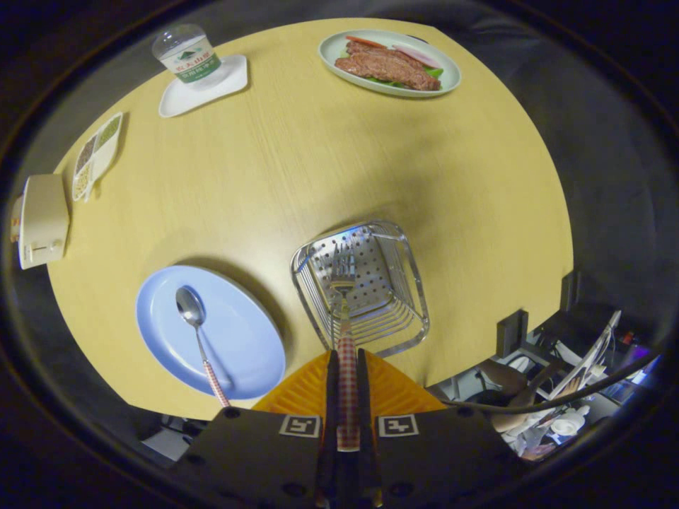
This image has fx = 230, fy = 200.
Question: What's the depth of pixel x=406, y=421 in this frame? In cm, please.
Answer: 6 centimeters.

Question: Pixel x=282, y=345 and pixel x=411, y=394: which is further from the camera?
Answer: Pixel x=282, y=345.

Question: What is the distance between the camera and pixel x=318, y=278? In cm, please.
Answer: 24 centimeters.

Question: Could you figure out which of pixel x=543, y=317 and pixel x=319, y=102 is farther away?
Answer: Pixel x=543, y=317.

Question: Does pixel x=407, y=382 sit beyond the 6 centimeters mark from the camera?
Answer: Yes.

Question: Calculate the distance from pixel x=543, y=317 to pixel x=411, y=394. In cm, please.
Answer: 39 centimeters.

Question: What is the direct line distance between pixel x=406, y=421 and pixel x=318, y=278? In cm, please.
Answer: 19 centimeters.

